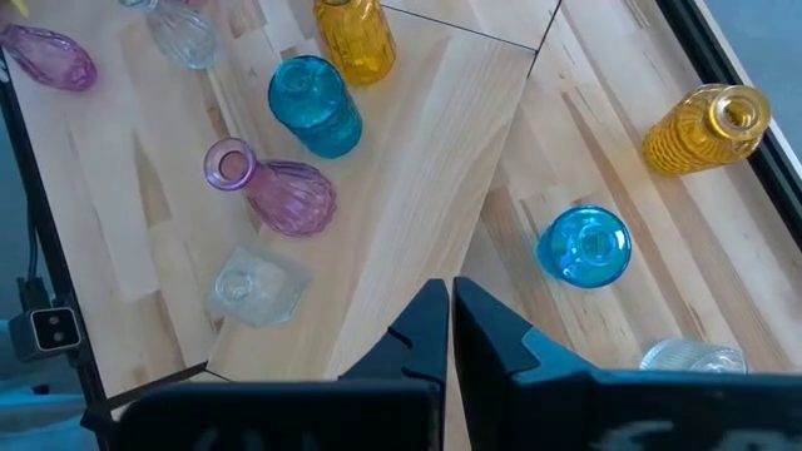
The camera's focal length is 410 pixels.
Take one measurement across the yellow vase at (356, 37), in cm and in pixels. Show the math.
Actual size: about 5.9 cm
Edges: (327, 47), (389, 27)
Size in the image = sqrt((389 - 327)^2 + (47 - 27)^2) = 65 px
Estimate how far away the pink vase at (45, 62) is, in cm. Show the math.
Actual size: about 5.6 cm
Edges: (39, 81), (55, 32)
Size in the image = sqrt((55 - 39)^2 + (81 - 32)^2) = 52 px
Distance = focal length * actual size / size in the image = 410 * 5.6 / 52 = 44.2 cm
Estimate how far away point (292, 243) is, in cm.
39.8
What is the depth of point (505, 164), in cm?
43.8
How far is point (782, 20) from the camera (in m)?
1.279
